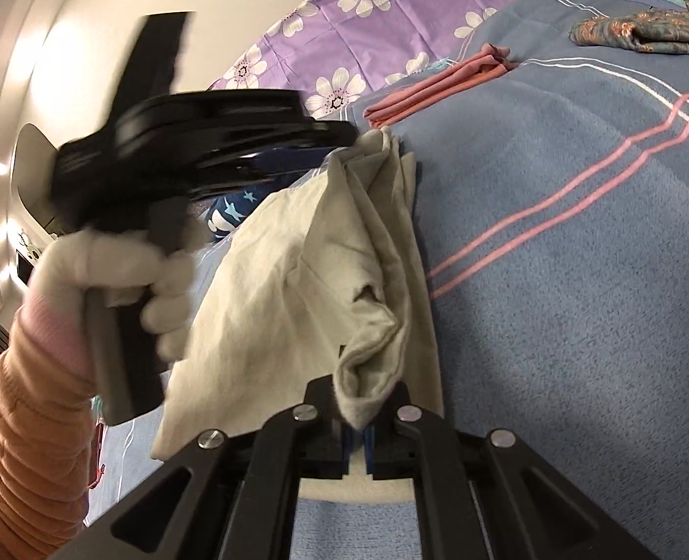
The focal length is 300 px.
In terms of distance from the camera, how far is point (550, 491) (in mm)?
46

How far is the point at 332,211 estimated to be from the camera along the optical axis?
0.158 metres

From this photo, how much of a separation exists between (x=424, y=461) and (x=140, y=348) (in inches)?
4.86

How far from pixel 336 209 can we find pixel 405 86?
2.022 feet

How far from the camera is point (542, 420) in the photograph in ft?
0.261

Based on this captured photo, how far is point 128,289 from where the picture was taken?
109 mm

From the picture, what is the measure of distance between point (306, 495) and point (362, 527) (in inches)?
1.21

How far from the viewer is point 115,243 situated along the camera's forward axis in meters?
0.101

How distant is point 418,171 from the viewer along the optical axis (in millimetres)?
220

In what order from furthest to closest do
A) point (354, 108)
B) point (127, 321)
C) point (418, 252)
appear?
1. point (354, 108)
2. point (418, 252)
3. point (127, 321)

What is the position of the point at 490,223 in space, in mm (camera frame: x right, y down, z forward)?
(78, -30, 146)

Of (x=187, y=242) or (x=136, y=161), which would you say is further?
(x=187, y=242)

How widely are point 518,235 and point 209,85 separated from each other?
4.874 ft

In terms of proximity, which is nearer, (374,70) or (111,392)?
(111,392)

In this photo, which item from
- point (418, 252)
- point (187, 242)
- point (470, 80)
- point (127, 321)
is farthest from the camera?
point (470, 80)

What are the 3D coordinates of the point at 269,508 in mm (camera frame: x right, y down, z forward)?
(-16, 47, 48)

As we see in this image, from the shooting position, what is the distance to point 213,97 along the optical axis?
0.322ft

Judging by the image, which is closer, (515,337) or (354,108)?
(515,337)

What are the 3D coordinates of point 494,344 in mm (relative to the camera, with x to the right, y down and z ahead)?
(60, 26, 110)

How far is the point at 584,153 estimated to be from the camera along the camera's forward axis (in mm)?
119

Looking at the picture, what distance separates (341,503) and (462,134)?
259 mm

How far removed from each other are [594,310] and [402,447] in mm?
88

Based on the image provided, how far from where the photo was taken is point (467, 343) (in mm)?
118
